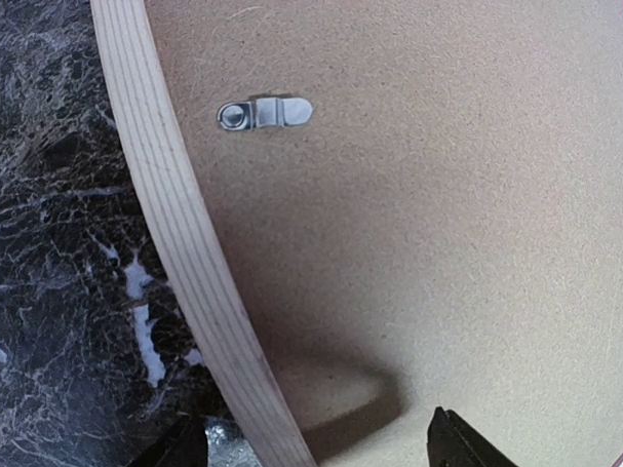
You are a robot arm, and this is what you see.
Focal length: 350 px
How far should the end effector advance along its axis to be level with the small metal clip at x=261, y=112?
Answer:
Roughly 30 millimeters.
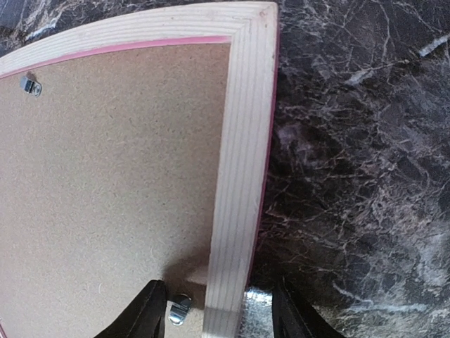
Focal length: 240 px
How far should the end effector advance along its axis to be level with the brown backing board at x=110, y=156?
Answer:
Roughly 32 millimeters.
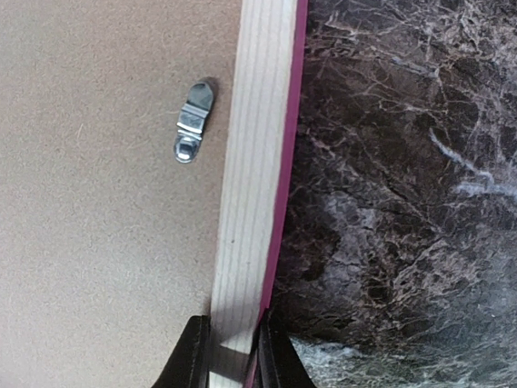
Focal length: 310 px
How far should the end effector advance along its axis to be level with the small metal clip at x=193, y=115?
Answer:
Roughly 29 millimeters.
